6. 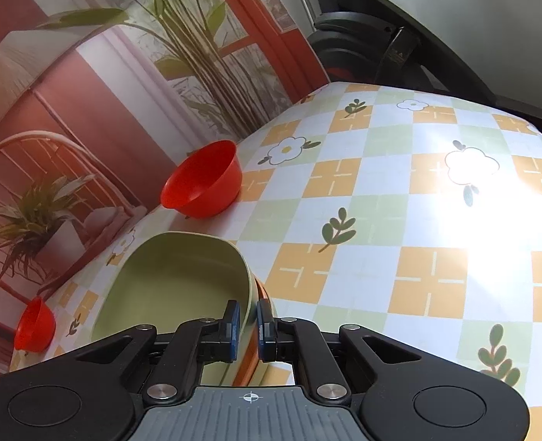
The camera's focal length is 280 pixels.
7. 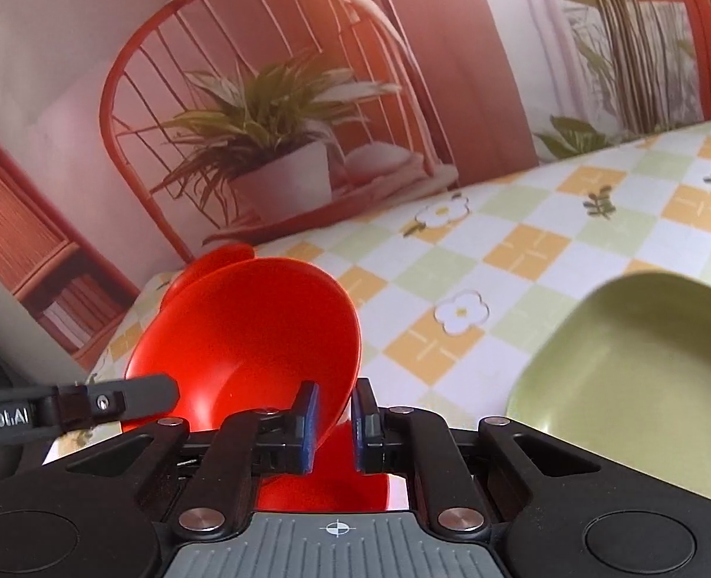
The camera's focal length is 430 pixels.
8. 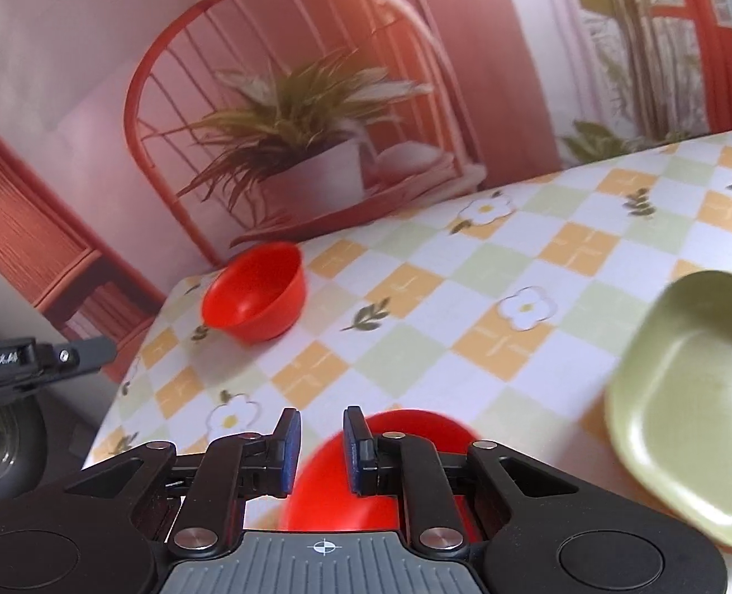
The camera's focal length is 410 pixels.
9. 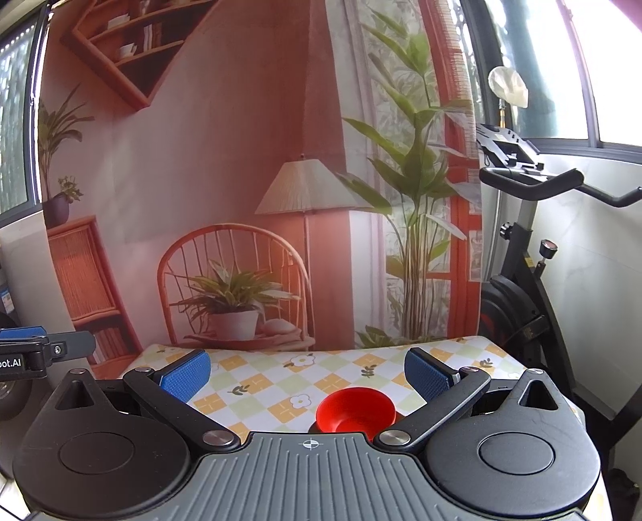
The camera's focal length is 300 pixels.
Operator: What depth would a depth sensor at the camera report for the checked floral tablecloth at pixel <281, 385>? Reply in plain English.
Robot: The distance between the lens and the checked floral tablecloth at pixel <281, 385> is 60.0cm.
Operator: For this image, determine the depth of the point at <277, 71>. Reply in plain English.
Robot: The range from the camera to the point at <277, 71> is 58.0cm.
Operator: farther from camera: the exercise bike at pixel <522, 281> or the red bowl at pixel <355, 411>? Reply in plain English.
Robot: Measured from the camera, the farther of the exercise bike at pixel <522, 281> and the red bowl at pixel <355, 411> is the exercise bike.
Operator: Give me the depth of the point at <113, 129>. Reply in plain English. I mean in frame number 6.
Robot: The distance between the lens and the point at <113, 129> is 48.0cm.
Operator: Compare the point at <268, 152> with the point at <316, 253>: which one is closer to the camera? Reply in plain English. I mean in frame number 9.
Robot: Depth-wise, of the point at <268, 152> and the point at <316, 253>, the nearer is the point at <268, 152>.
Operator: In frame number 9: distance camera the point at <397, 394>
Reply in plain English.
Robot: The point at <397, 394> sits 52.8cm from the camera.
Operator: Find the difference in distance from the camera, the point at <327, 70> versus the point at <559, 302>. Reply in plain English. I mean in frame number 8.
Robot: Taking the point at <559, 302> as the reference, the point at <327, 70> is farther away by 14.7cm.
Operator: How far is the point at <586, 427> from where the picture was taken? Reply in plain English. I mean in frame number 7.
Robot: The estimated depth of the point at <586, 427> from the camera is 20.7cm.
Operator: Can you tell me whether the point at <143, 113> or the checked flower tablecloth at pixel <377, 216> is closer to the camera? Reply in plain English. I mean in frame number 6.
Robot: Of the point at <143, 113> and the checked flower tablecloth at pixel <377, 216>, the lower depth value goes to the checked flower tablecloth at pixel <377, 216>.
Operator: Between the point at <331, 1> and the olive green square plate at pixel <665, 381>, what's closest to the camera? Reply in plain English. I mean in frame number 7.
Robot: Weighing the point at <331, 1> against the olive green square plate at pixel <665, 381> for camera distance, the nearer is the olive green square plate at pixel <665, 381>.
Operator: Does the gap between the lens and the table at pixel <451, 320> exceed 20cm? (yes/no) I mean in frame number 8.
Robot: yes
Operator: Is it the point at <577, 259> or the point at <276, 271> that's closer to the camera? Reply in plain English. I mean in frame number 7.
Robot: Looking at the point at <577, 259> and the point at <276, 271>, the camera sits closer to the point at <276, 271>.
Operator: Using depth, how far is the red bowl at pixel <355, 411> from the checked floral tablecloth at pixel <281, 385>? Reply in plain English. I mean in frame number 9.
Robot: Between the red bowl at pixel <355, 411> and the checked floral tablecloth at pixel <281, 385>, the distance is 19.8cm.
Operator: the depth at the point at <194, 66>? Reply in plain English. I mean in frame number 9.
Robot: The point at <194, 66> lies at roughly 54.9cm from the camera.
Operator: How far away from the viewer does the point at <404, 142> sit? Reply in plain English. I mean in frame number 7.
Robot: The camera is separated from the point at <404, 142> by 54.8cm.
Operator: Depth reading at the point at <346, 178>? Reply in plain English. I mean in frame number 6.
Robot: Along the camera's viewing axis, the point at <346, 178> is 29.1cm out.
